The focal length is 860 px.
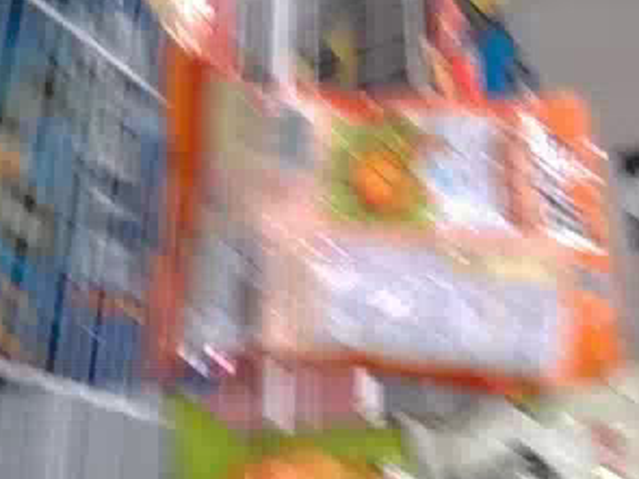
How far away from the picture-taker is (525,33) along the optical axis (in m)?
2.079

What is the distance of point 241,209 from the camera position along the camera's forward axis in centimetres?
39.2

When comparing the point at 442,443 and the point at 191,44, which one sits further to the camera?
the point at 191,44

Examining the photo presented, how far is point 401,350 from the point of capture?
389 millimetres

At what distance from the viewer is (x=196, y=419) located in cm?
37.8

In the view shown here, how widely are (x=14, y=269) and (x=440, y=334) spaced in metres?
0.226

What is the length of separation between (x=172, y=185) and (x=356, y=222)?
0.097 metres

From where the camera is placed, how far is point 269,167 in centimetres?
39.7

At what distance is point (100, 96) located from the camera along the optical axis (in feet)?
1.567

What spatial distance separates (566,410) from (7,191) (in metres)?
0.307

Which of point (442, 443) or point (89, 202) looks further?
point (89, 202)

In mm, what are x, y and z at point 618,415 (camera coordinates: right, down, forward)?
(127, 75, 367)

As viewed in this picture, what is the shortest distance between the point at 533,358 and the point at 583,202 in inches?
3.26

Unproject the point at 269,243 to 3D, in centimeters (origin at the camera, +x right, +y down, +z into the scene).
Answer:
(-2.3, 0.2, 38.6)

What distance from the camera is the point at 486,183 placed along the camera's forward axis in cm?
40.9

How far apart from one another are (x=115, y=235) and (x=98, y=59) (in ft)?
0.341

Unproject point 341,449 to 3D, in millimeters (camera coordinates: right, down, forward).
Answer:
(9, 90, 367)

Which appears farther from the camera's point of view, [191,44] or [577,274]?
[191,44]

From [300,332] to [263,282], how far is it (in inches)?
1.09

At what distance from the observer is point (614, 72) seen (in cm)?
215.8

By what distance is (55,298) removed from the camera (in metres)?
0.447
